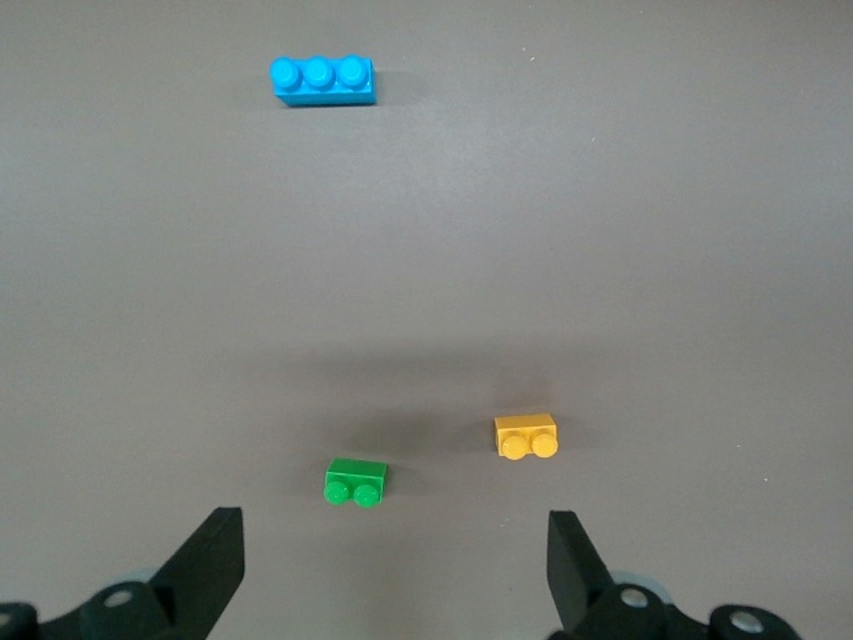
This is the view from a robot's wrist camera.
The breadth of the green two-stud brick at [356, 483] is about 6.5 centimeters.
In real life, the yellow block is about 6.5 centimeters long.
Between the blue three-stud brick at [324, 79] and the green two-stud brick at [356, 483], the greater distance from the camera belongs to the green two-stud brick.
The yellow block is at a depth of 54.4 centimeters.
The yellow block has a width of 4.5 centimeters.
